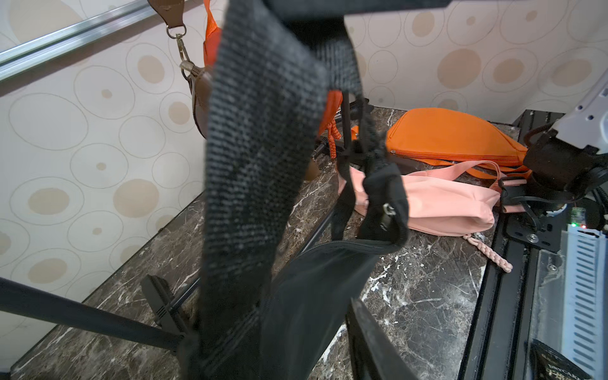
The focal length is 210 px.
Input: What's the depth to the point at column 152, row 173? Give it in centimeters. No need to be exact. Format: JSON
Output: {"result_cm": 60}
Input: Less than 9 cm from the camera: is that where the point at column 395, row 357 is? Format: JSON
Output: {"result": true}
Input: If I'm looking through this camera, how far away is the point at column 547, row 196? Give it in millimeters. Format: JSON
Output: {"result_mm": 365}
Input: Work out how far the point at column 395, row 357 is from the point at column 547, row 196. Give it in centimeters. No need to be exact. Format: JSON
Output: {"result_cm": 50}
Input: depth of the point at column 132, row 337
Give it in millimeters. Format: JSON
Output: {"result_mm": 295}
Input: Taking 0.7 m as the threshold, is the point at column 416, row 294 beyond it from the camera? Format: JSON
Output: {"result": false}
